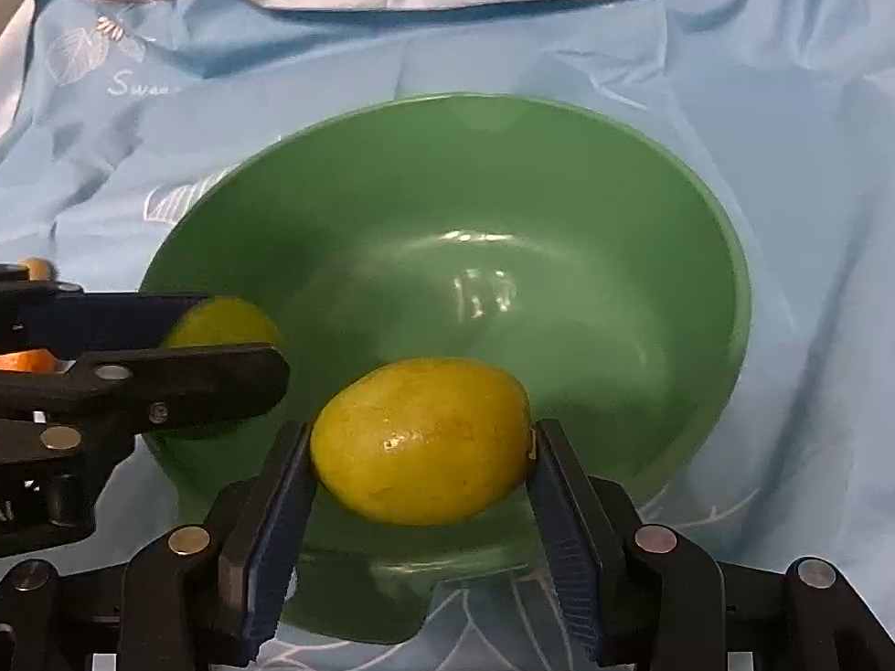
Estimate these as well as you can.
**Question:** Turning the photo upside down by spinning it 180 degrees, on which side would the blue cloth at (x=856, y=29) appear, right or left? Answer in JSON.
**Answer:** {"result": "left"}

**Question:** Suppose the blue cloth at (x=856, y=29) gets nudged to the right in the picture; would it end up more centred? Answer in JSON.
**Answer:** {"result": "no"}

